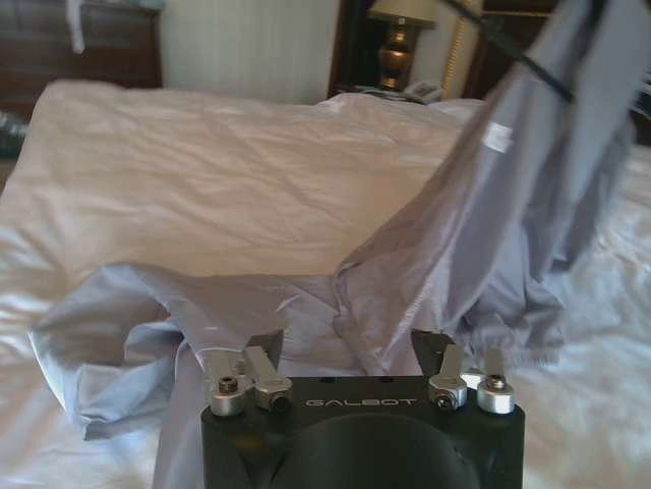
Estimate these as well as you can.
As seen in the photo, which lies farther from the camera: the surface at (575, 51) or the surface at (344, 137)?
The surface at (344, 137).
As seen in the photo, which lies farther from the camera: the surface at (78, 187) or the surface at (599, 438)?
The surface at (78, 187).
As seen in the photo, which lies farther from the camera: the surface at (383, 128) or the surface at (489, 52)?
The surface at (489, 52).
